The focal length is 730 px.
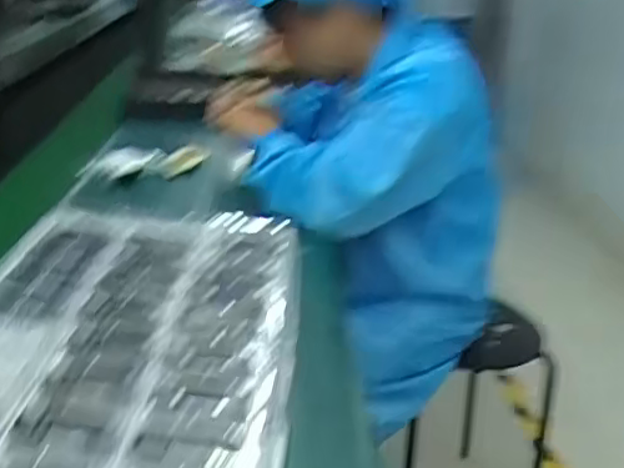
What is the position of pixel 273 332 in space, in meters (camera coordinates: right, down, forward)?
(-0.033, 0.086, 0.626)

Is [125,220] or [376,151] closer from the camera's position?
[125,220]

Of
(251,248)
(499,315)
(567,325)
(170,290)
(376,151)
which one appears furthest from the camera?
(567,325)

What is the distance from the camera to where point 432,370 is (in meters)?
1.154

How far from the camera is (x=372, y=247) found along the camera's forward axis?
1029 millimetres

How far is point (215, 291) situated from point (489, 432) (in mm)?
1359

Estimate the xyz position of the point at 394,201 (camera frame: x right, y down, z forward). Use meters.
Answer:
(0.110, -0.043, 0.999)

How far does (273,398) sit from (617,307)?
1524 mm

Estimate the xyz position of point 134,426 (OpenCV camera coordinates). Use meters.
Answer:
(-0.130, 0.140, 0.513)

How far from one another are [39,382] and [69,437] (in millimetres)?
80

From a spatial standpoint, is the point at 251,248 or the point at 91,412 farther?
the point at 251,248

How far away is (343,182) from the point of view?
0.964 metres

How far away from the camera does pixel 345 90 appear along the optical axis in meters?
1.174

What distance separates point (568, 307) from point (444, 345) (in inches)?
31.16

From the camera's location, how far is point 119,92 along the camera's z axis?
1.464 meters

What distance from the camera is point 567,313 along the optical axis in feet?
5.984

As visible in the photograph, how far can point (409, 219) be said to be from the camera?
103.1 centimetres

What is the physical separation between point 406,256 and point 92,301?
529 mm

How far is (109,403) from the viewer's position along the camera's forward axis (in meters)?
0.530

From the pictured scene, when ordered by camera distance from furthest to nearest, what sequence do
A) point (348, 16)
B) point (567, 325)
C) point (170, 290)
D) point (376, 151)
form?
point (567, 325) → point (348, 16) → point (376, 151) → point (170, 290)

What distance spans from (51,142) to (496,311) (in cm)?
100.8

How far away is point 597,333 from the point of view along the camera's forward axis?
6.032 ft

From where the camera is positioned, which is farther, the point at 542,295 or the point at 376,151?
the point at 542,295
